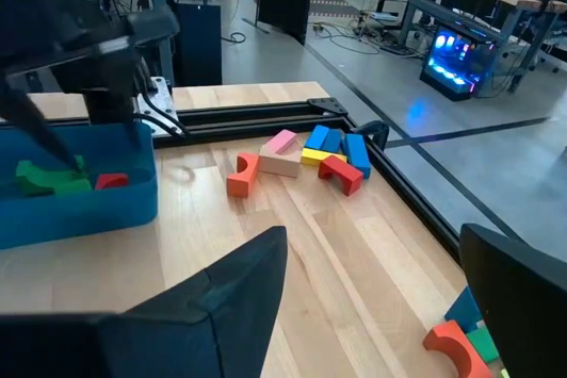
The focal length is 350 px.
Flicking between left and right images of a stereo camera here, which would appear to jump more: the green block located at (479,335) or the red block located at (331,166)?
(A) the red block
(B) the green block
(B)
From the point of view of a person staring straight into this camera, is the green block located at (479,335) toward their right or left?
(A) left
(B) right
(A)
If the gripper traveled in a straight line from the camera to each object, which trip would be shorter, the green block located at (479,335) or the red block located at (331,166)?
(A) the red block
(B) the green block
(B)
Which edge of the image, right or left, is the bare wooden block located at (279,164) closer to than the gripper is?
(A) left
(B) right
(A)
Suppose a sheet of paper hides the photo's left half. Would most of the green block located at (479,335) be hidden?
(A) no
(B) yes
(A)
